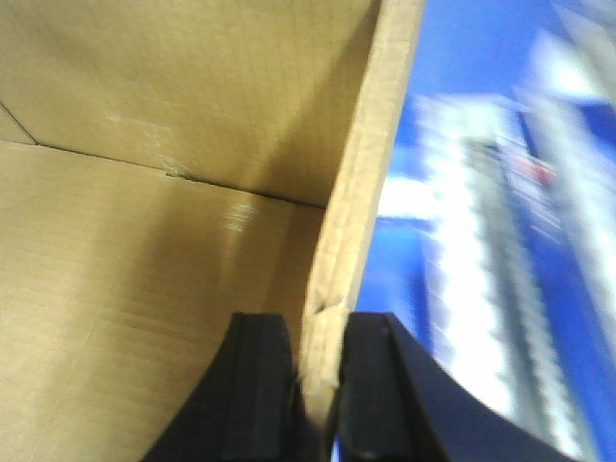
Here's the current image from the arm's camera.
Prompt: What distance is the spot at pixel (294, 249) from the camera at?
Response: Approximately 33.4 cm.

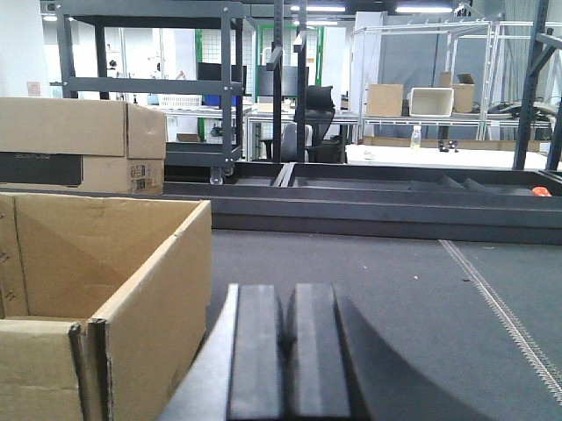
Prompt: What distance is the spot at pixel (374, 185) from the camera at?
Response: Approximately 176.1 cm.

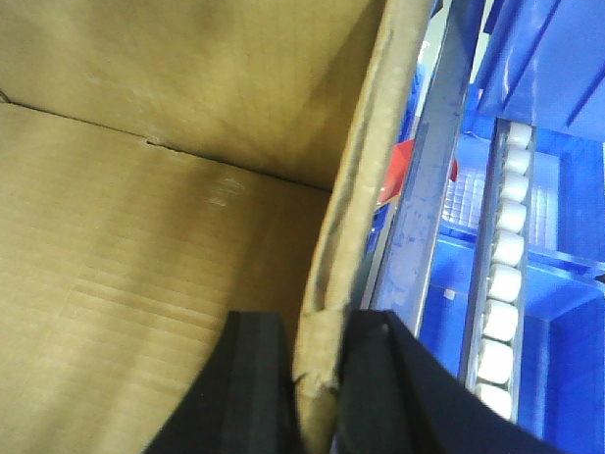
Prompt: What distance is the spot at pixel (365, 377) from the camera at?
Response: Approximately 9.1 cm.

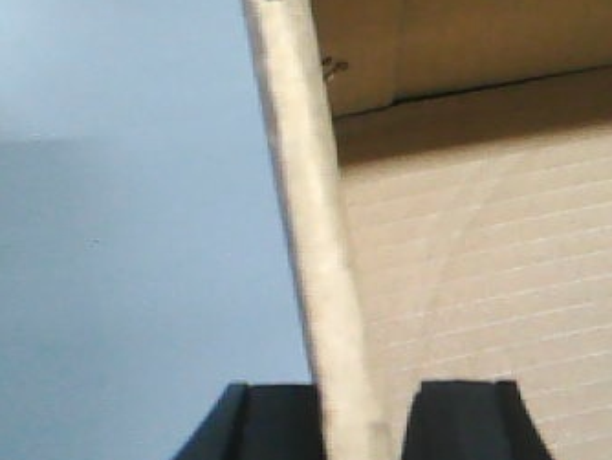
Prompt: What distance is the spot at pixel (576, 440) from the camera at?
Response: Approximately 28.4 cm.

